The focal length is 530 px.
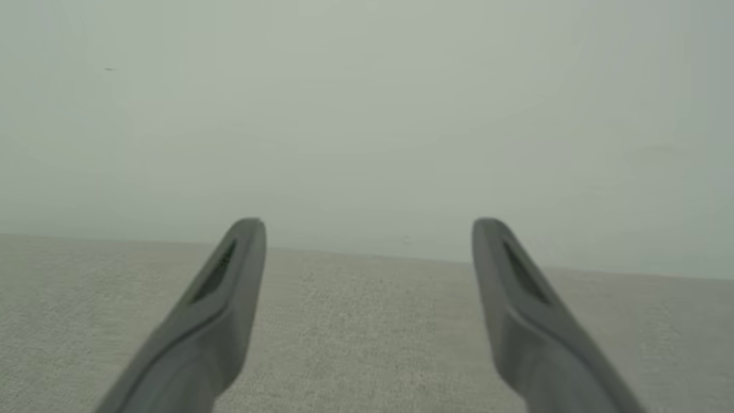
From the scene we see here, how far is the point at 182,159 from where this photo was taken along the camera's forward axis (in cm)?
67.6

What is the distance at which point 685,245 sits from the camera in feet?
1.895

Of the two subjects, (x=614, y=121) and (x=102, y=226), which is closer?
(x=614, y=121)

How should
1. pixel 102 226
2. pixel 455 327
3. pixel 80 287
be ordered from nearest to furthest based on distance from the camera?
pixel 455 327
pixel 80 287
pixel 102 226

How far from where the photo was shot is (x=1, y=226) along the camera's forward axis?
2.599 ft

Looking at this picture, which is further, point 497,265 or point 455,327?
point 455,327

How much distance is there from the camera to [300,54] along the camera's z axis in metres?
0.593

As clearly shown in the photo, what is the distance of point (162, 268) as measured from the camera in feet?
1.548

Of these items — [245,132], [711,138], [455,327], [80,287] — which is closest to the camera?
[455,327]

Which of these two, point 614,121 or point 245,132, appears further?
point 245,132

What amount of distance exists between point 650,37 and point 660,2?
3.3 centimetres

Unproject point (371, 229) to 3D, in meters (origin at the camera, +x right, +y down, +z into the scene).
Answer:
(0.005, 0.028, 0.654)

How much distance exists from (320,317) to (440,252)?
0.293 meters

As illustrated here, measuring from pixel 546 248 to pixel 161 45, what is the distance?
522 mm

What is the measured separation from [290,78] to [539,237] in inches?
13.61

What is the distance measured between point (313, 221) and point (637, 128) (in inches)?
15.29

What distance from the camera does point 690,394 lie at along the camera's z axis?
29.8cm

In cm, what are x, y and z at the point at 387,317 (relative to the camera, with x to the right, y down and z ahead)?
(1.5, 8.0, 37.8)

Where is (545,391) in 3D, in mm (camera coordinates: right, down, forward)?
(26, 26, 75)

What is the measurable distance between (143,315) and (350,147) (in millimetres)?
314

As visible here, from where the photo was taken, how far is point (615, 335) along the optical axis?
0.352 meters

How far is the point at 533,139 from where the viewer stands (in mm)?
572

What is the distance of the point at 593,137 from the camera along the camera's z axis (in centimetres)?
55.8
